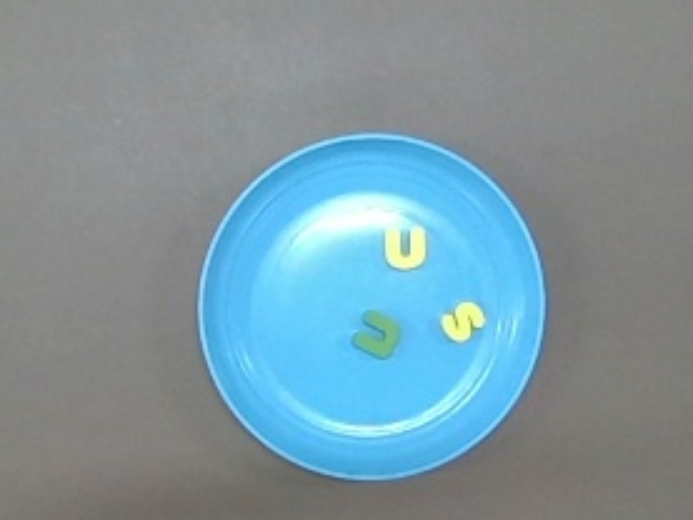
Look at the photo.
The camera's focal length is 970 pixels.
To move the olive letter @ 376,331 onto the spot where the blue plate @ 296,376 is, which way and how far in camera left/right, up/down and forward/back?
Left: 4.7 centimetres, down: 2.6 centimetres, forward: 0.3 centimetres

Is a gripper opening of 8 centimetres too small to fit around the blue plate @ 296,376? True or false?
True

